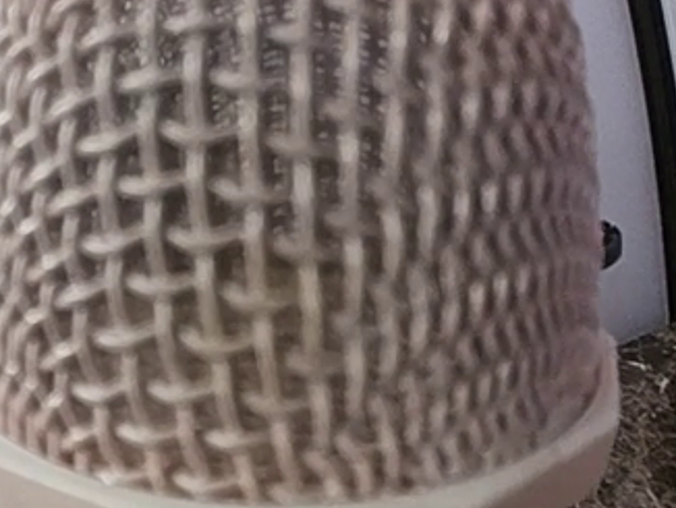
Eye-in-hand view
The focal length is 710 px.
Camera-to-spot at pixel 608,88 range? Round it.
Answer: 77 cm.
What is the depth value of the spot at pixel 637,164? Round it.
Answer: 81 cm.
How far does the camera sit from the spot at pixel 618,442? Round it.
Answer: 64 cm.
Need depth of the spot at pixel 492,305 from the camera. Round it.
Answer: 6 cm.
